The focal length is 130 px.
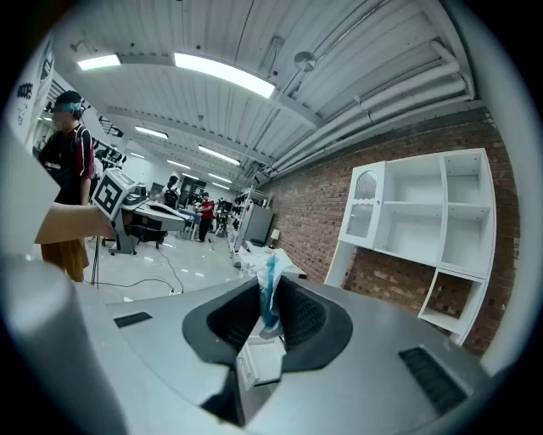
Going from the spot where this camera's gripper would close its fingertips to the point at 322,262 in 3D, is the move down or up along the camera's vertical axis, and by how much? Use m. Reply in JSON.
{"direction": "down", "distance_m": 0.519}

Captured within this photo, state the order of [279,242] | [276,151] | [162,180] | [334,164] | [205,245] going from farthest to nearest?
[162,180], [205,245], [276,151], [279,242], [334,164]

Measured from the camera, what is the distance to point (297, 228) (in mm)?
2132

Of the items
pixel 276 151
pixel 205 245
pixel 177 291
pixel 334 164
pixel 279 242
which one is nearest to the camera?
pixel 177 291

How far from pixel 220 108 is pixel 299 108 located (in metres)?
1.495

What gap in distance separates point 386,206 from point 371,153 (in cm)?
86.7

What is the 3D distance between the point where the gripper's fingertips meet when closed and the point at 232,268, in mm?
2943

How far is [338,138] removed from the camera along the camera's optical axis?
152.3 cm

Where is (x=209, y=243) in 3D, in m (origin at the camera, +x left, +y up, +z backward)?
(1.959, -0.894, -3.764)

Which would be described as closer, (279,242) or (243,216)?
(279,242)

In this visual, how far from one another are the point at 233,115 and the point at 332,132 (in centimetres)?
182.0

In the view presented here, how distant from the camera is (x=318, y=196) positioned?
1.862 m

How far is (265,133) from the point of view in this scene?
2.408 metres

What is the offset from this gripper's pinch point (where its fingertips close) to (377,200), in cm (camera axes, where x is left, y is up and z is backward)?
(-76.2, 15.4, -65.6)

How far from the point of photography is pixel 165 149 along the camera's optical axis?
385.0 cm

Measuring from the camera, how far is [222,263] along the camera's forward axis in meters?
2.701

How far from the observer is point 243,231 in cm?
296.1

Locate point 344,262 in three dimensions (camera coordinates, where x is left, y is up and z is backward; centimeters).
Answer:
(-67.8, -44.2, -104.9)

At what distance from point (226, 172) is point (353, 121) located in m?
4.279

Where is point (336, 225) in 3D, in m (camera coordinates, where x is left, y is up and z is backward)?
(-0.775, -0.126, -1.430)

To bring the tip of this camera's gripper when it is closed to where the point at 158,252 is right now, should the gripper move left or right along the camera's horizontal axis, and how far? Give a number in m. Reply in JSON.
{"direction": "left", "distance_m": 2.195}

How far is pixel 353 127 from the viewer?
1159mm

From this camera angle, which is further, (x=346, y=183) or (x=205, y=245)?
(x=205, y=245)

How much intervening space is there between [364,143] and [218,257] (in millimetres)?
3566

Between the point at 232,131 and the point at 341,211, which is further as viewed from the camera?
the point at 232,131

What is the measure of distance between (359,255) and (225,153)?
4.308m

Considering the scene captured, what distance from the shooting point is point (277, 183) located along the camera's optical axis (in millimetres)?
3500
